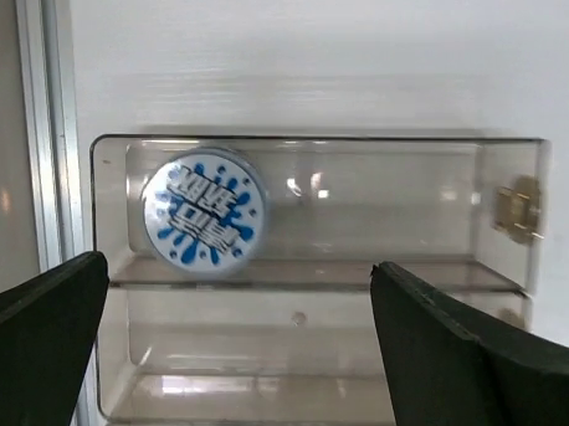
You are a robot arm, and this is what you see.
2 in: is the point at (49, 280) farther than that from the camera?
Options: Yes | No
Yes

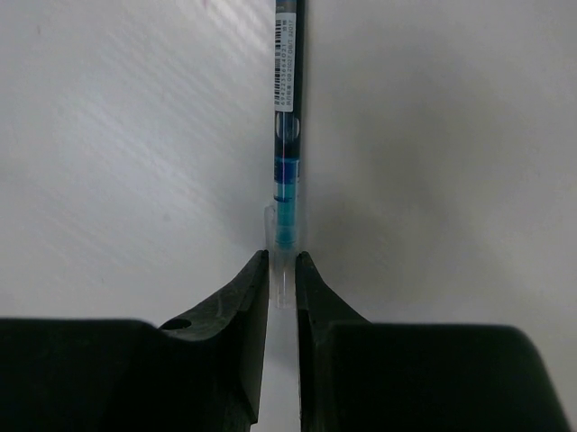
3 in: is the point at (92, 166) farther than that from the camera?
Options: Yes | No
Yes

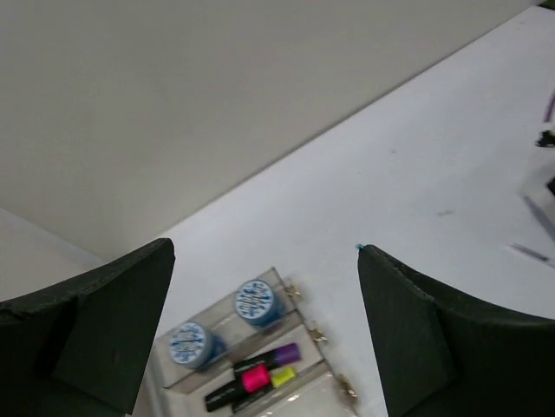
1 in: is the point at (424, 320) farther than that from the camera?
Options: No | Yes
Yes

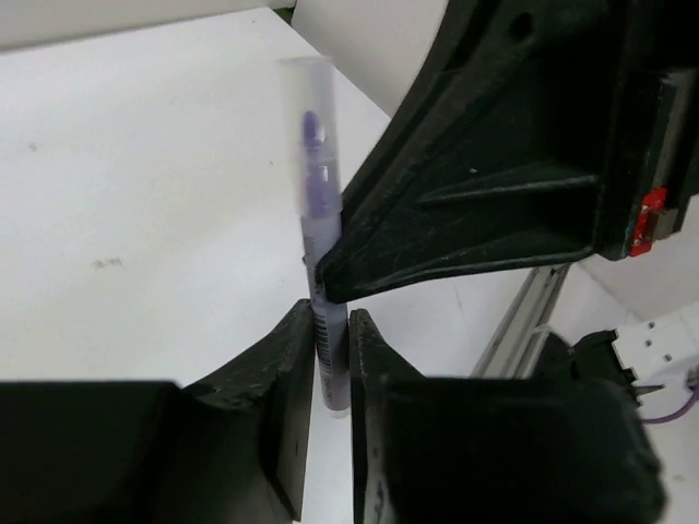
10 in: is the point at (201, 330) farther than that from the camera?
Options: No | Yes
Yes

